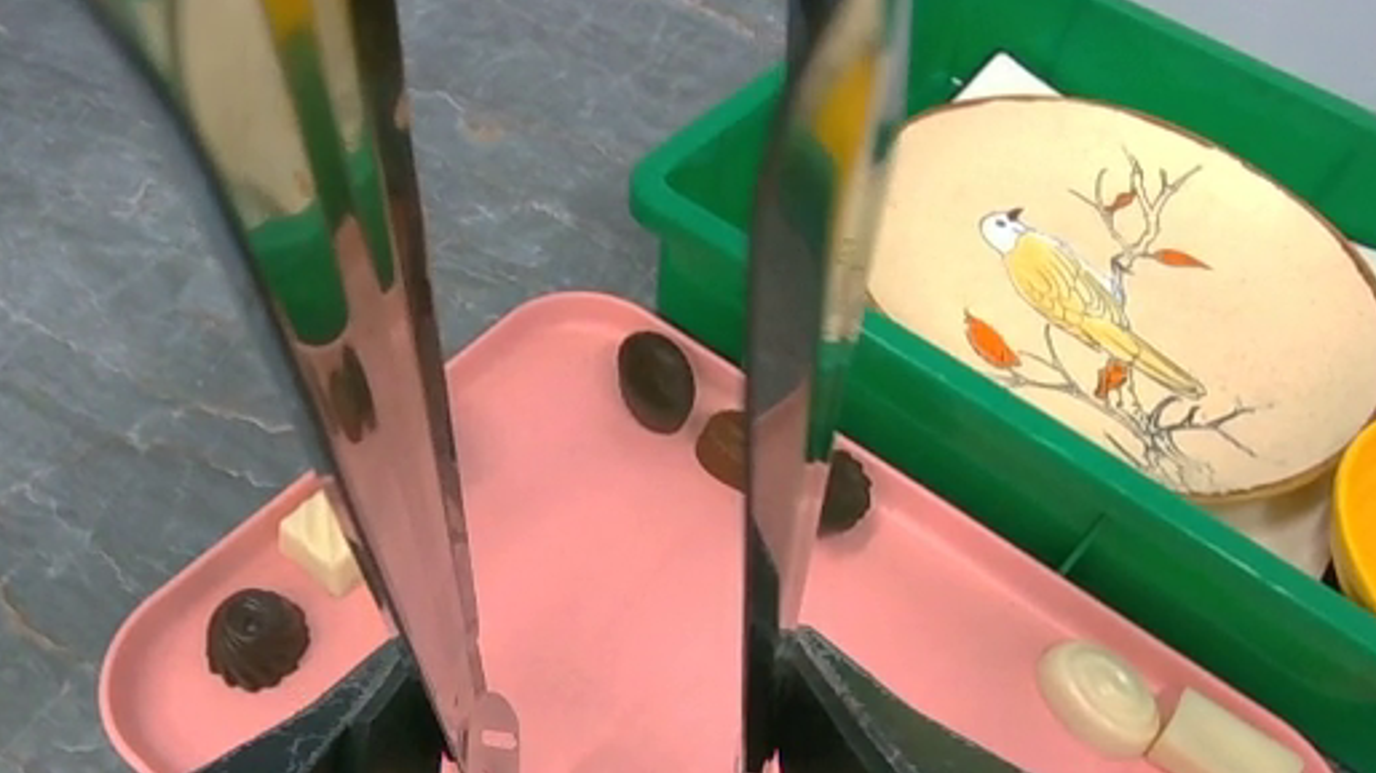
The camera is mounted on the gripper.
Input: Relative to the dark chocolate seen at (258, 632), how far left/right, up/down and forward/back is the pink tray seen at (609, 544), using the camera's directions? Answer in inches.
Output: Right by 3.8 inches; up by 0.9 inches; forward by 1.7 inches.
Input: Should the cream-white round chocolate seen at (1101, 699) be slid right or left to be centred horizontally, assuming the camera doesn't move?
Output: Left.
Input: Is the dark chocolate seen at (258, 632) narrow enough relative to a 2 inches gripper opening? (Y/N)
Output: Y.
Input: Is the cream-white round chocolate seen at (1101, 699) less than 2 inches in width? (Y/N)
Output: Y.
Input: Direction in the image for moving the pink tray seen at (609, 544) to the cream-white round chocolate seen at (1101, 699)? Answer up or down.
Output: Down.
